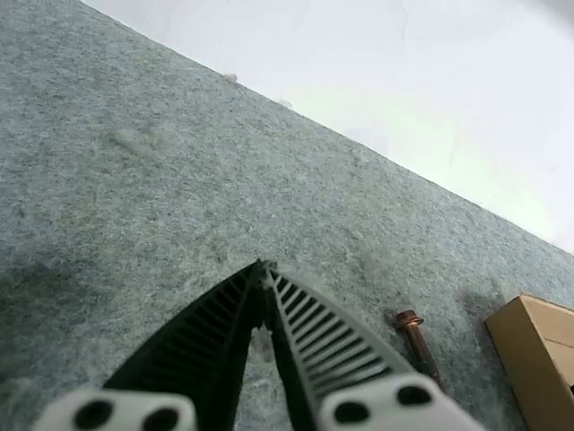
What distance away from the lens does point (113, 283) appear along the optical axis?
0.680 ft

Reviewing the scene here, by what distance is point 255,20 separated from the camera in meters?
0.380

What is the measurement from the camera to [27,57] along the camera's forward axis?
0.955ft

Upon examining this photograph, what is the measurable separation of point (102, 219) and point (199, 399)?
178mm

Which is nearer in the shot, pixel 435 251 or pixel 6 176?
pixel 6 176

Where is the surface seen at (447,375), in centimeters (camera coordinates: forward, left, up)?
(27.7, -10.9, -10.9)

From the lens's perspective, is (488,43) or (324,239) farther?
(488,43)

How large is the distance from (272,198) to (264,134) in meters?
0.087

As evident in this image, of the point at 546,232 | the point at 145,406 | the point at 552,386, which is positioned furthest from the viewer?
the point at 546,232

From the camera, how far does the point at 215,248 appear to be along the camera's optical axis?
25.5 centimetres

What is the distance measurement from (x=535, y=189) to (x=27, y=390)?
1.722 feet

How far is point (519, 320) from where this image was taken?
313 millimetres

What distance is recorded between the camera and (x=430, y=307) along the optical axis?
0.321 metres

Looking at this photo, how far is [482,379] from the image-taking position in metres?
0.293

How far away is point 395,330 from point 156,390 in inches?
9.15

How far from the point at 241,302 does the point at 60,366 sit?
109mm

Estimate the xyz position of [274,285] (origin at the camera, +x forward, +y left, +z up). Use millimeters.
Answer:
(120, 4, -21)

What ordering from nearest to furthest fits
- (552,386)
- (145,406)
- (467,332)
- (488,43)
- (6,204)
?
(145,406) → (6,204) → (552,386) → (467,332) → (488,43)

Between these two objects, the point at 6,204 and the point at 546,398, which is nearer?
the point at 6,204

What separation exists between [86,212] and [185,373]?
6.80 inches

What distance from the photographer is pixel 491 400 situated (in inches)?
11.13

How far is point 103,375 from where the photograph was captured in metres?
0.177

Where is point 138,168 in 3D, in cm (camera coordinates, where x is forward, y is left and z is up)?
(27.1, 10.0, 3.2)
